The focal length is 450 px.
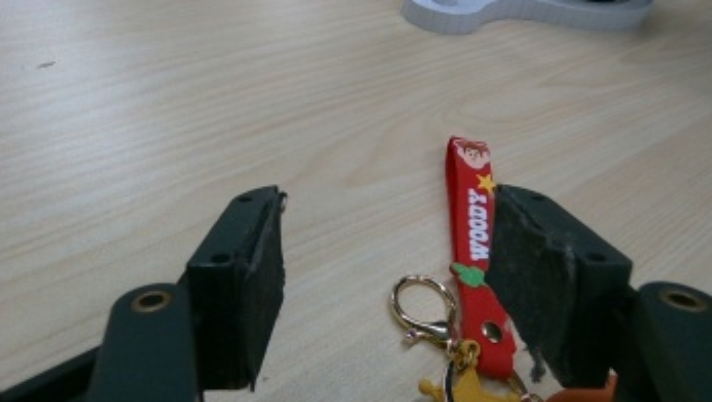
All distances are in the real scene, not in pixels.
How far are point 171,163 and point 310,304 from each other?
0.09 meters

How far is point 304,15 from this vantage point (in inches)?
11.94

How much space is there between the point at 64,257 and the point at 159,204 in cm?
3.7

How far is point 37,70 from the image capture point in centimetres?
22.5

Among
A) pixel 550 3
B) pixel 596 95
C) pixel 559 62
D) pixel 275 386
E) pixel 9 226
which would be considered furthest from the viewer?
pixel 550 3

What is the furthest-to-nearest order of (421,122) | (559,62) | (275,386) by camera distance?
(559,62)
(421,122)
(275,386)

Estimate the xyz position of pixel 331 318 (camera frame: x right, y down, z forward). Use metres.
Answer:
(-0.008, 0.040, 0.151)

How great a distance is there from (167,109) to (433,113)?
0.14 meters

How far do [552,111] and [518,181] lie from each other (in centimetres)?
7.2

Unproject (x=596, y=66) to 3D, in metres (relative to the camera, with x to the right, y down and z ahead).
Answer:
(0.164, -0.092, 0.301)

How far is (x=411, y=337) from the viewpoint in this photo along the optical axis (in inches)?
5.85

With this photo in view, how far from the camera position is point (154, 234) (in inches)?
6.52

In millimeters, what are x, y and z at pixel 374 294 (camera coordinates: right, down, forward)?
(7, 33, 160)

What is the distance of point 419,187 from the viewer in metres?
0.20

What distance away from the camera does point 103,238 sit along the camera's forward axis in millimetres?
161

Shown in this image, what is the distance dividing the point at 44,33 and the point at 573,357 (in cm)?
30.4

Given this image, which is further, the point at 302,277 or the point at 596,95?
the point at 596,95

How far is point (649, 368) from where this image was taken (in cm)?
6.1

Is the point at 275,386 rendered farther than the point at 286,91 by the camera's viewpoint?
No

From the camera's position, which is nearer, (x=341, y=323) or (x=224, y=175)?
(x=341, y=323)

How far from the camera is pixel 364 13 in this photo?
1.036 feet

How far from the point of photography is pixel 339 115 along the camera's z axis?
22.9 cm

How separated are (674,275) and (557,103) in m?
0.12
